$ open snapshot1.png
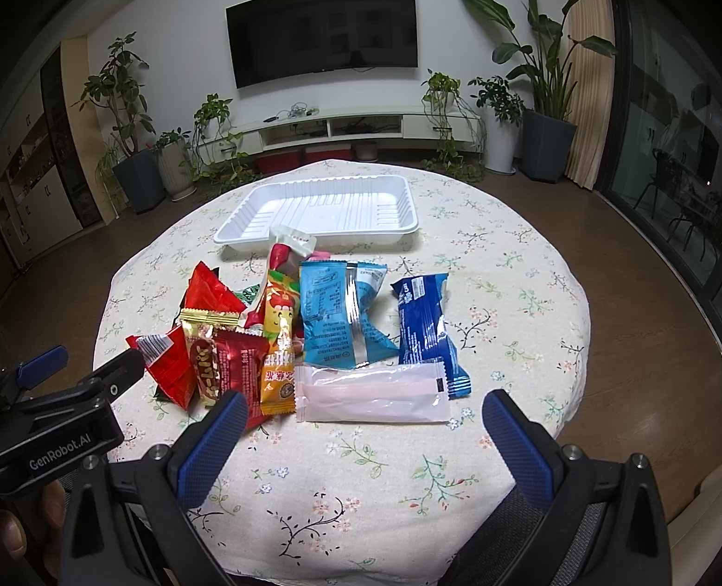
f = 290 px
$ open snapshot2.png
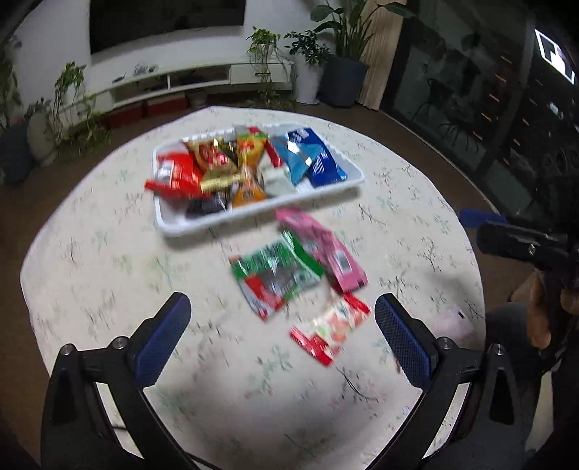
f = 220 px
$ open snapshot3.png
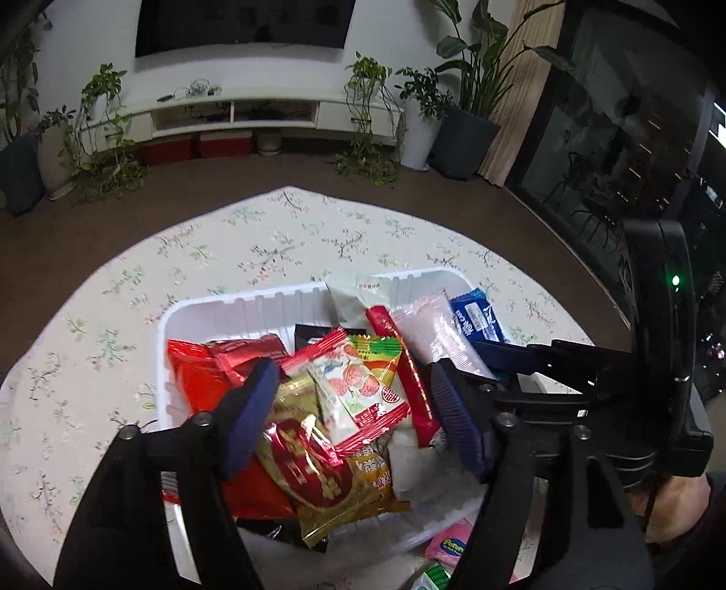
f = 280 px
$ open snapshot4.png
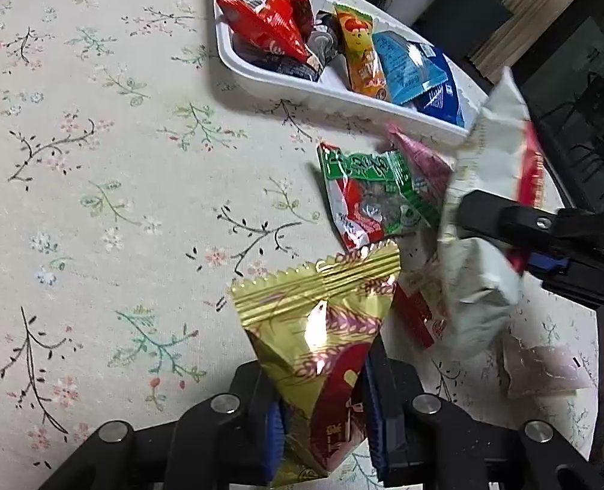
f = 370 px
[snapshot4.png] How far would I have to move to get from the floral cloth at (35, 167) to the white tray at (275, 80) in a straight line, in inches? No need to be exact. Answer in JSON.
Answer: {"answer_in": 6}
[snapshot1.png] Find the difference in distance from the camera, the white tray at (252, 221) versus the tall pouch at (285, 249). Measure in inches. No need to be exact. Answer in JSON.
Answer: {"answer_in": 7}
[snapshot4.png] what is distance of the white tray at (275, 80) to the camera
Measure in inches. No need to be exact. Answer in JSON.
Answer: {"answer_in": 9}
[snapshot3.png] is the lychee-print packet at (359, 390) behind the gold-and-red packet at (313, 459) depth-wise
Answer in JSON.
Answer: {"answer": true}
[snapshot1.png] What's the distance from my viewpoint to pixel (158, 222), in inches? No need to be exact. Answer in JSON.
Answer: {"answer_in": 67}
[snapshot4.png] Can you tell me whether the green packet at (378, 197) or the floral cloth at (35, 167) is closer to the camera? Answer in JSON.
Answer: {"answer": "floral cloth"}
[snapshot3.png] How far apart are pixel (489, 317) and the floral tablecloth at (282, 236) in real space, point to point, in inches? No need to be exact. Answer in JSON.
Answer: {"answer_in": 10}
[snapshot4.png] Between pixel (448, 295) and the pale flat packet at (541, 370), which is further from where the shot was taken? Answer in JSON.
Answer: {"answer": "pale flat packet at (541, 370)"}
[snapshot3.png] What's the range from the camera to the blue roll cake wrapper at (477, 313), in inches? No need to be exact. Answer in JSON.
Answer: {"answer_in": 10}
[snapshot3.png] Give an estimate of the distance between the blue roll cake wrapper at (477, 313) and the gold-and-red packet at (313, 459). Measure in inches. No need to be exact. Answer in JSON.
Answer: {"answer_in": 8}
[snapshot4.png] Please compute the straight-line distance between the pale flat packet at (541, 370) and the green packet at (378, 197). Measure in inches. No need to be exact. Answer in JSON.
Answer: {"answer_in": 7}
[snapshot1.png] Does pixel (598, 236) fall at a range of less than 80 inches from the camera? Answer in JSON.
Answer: {"answer": true}
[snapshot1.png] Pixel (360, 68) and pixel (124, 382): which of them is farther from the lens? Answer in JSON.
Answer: {"answer": "pixel (360, 68)"}
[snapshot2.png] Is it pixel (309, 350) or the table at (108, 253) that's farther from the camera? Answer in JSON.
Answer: {"answer": "table at (108, 253)"}
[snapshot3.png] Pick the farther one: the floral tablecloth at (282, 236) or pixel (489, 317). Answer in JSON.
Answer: {"answer": "floral tablecloth at (282, 236)"}
